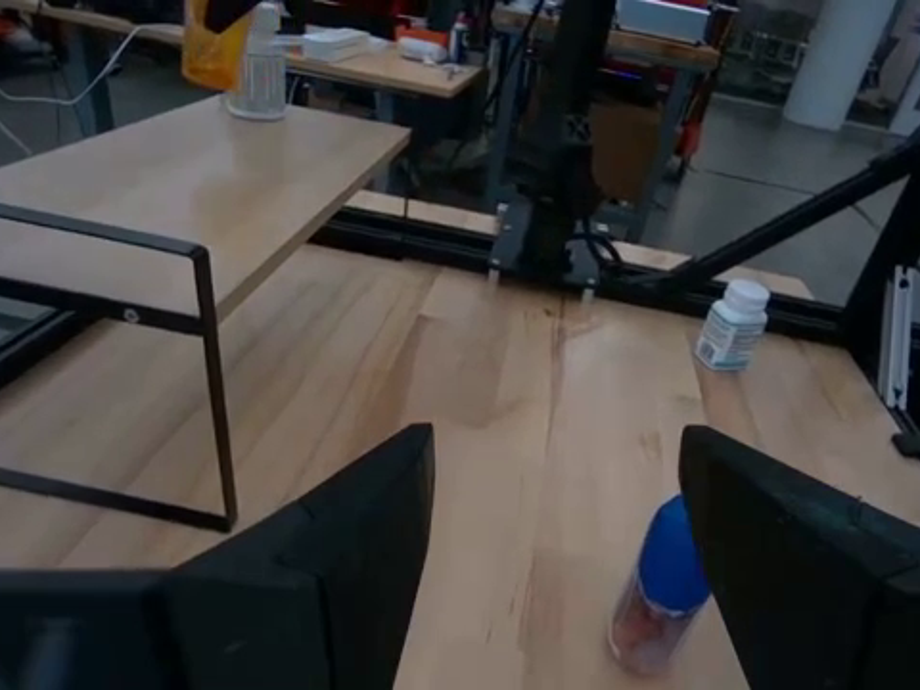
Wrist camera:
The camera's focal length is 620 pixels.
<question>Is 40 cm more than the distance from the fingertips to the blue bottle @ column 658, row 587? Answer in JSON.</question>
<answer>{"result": true}</answer>
